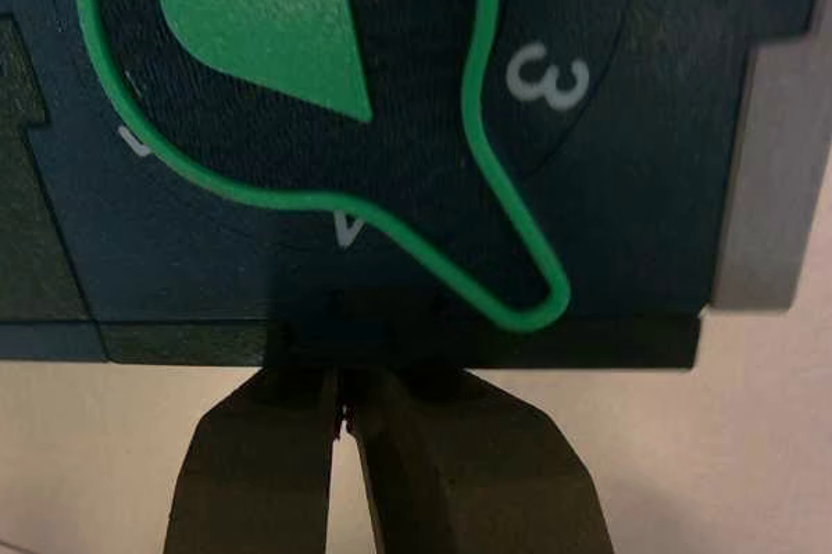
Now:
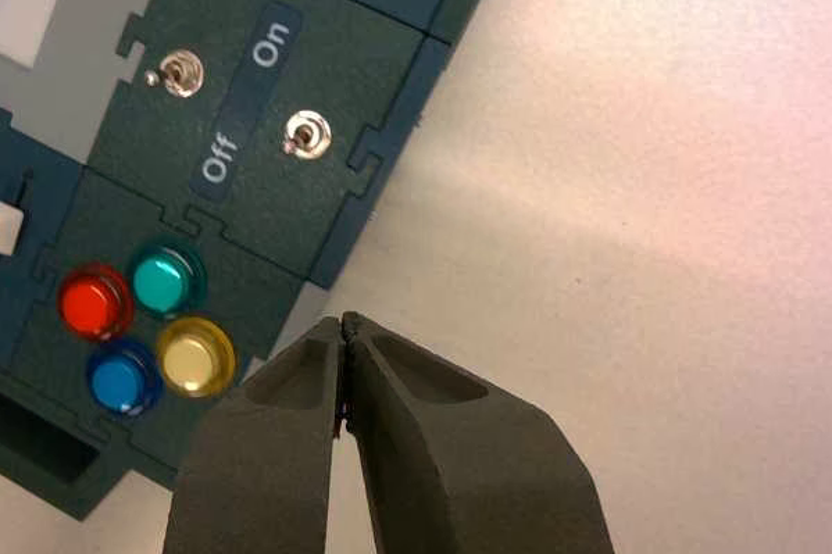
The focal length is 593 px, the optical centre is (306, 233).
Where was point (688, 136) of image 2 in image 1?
out of view
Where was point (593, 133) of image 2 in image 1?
out of view
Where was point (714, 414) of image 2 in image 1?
out of view
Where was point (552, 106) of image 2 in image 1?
out of view
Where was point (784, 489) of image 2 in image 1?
out of view
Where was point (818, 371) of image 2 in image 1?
out of view
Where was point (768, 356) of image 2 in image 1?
out of view
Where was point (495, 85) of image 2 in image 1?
out of view
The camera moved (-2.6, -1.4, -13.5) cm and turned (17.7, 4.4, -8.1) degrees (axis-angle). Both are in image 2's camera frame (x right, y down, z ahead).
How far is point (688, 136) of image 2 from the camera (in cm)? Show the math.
Same point in image 1: out of view, so can't triangulate
Depth ≈ 27.8 cm
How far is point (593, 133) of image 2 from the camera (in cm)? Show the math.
Same point in image 1: out of view, so can't triangulate
Depth ≈ 28.5 cm
